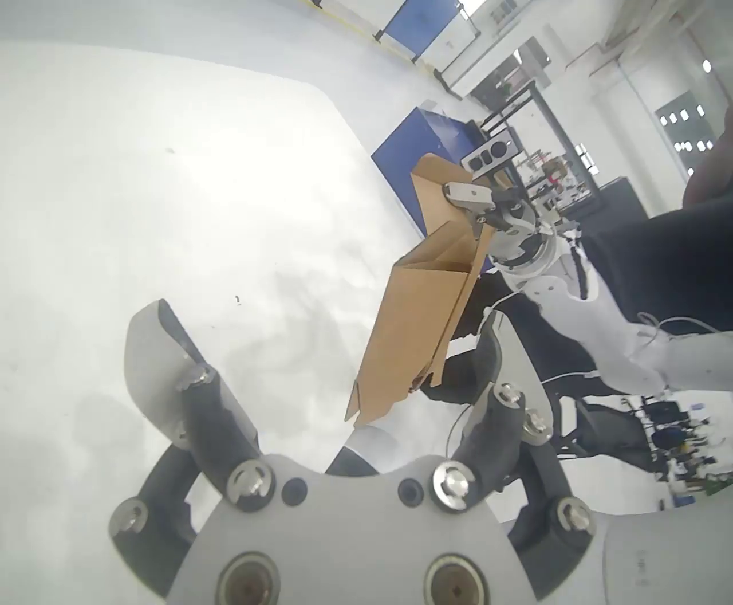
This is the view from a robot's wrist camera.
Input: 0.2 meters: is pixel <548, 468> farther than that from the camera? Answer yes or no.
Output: No
